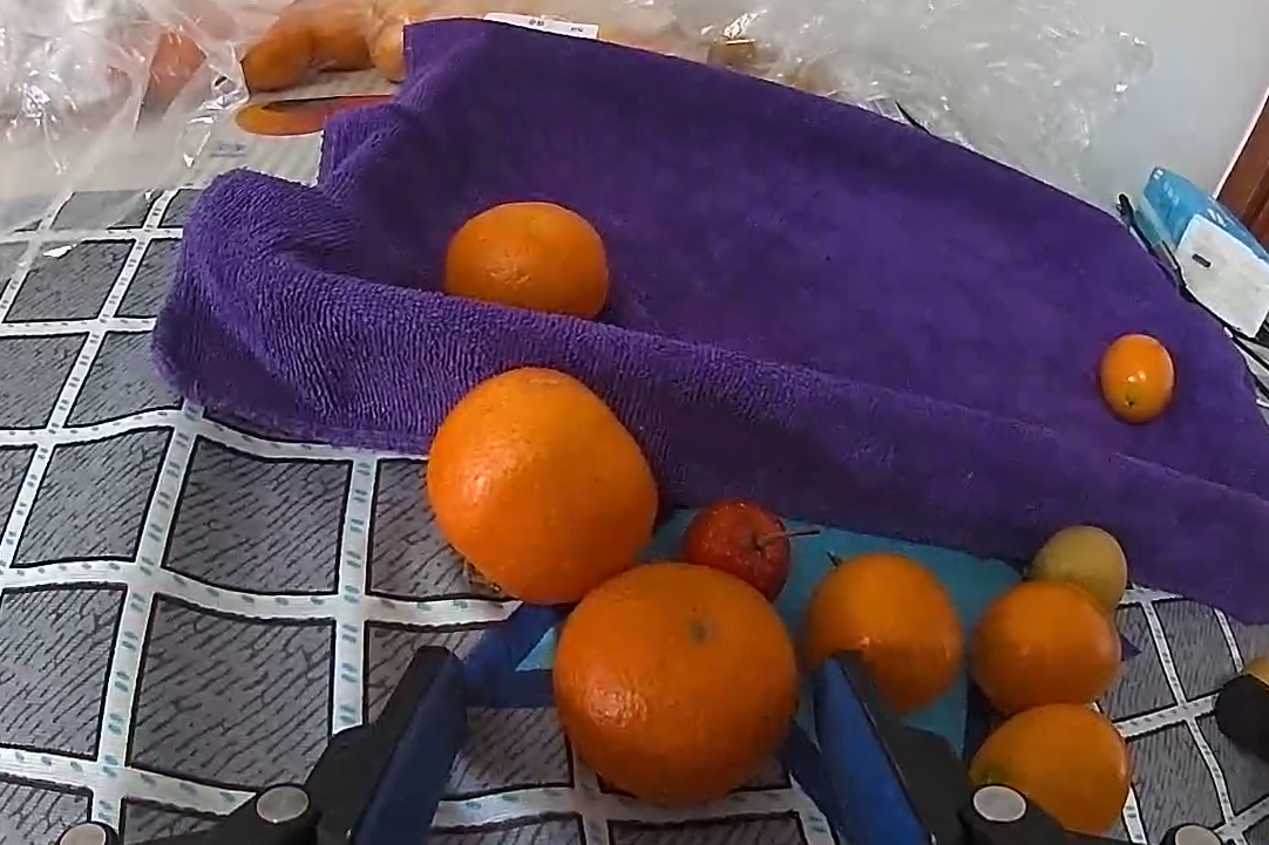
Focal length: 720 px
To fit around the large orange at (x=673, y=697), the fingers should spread 3.9 cm.
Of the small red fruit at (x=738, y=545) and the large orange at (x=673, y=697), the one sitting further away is the small red fruit.
